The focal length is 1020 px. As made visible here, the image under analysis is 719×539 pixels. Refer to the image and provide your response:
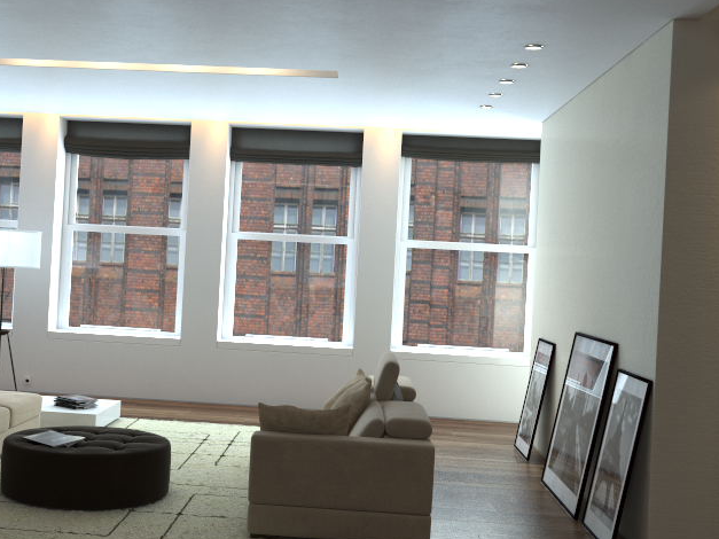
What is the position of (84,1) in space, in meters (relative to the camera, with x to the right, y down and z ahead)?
(-1.60, -1.56, 5.82)

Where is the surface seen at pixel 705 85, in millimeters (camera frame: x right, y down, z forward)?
(1905, -1017, 5765)

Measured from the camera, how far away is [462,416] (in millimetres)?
10768

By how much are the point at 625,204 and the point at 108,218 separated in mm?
6371

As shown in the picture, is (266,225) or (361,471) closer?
(361,471)

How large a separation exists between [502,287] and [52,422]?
504 cm

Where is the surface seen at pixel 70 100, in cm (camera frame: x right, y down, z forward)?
(-278, -163, 959)

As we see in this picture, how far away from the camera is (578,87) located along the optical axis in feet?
26.0

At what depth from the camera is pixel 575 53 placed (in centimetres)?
673

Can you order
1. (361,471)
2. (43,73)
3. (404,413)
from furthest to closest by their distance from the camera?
(43,73), (404,413), (361,471)

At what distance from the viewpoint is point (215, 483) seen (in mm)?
6824

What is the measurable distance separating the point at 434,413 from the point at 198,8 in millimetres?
5995

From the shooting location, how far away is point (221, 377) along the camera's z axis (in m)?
10.8

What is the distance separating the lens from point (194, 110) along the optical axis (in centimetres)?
993

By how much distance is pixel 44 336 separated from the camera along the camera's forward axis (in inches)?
423

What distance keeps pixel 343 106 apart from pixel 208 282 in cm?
265

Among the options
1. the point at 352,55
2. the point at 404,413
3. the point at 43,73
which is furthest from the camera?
the point at 43,73

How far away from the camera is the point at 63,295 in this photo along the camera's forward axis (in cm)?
1108

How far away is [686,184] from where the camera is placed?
5766 millimetres

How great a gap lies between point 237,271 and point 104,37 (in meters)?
4.64

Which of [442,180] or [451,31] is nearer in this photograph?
[451,31]

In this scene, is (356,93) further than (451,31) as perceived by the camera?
Yes

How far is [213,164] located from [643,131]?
5.57 meters
